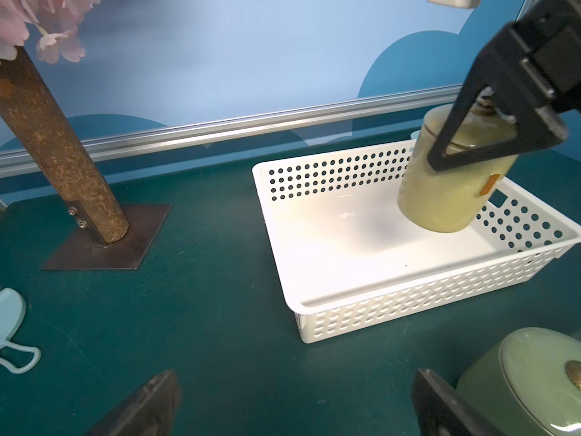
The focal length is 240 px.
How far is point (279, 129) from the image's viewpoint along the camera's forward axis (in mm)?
528

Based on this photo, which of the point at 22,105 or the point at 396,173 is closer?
the point at 22,105

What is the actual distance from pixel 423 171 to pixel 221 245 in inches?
10.99

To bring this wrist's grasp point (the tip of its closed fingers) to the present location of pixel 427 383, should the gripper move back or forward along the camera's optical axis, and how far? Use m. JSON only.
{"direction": "back", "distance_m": 0.019}

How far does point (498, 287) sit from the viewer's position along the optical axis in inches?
11.33

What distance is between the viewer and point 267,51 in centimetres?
48.8

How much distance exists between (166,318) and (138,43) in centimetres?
41.5

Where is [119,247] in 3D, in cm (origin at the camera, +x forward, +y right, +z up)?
(36.6, -25.2, -4.3)

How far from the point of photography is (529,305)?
10.98 inches

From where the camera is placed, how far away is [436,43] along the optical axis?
1.867ft

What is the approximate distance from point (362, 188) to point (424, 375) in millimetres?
389

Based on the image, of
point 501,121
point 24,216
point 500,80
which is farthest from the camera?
point 24,216

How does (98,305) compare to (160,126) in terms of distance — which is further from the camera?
(160,126)

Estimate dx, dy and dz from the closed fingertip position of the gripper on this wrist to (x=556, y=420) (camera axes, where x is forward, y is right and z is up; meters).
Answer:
(0.046, 0.162, -0.059)

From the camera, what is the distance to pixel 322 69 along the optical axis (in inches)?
20.95

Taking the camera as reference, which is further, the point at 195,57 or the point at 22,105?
the point at 195,57

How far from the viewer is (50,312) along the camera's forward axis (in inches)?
11.75

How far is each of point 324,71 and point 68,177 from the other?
477mm

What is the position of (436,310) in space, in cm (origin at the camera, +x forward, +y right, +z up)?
(27.9, 17.4, -10.4)

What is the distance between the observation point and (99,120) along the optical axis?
0.470 meters

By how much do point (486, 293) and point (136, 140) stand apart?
1.941 ft

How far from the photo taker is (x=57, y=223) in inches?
16.50

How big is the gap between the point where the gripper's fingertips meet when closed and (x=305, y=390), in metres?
0.168

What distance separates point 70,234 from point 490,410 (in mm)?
559

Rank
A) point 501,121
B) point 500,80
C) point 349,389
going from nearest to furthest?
point 500,80, point 501,121, point 349,389

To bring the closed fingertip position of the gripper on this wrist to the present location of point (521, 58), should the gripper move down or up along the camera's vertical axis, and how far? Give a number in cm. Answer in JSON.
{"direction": "up", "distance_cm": 13.6}

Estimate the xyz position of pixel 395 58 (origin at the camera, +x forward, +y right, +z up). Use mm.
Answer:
(563, 236, 328)
